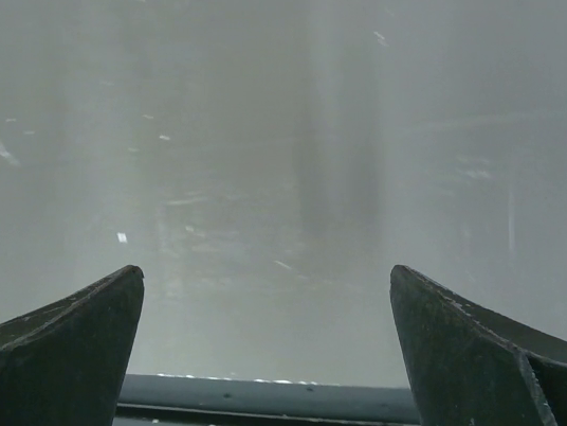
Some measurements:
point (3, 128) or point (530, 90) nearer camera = point (530, 90)
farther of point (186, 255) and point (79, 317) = point (186, 255)
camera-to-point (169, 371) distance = 13 inches
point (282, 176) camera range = 12 inches
